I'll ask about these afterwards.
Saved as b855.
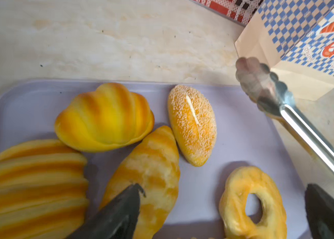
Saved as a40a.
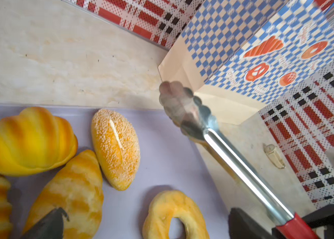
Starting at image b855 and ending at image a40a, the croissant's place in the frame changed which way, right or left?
left

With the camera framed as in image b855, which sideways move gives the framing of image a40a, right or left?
right

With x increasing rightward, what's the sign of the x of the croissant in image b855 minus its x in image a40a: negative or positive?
positive

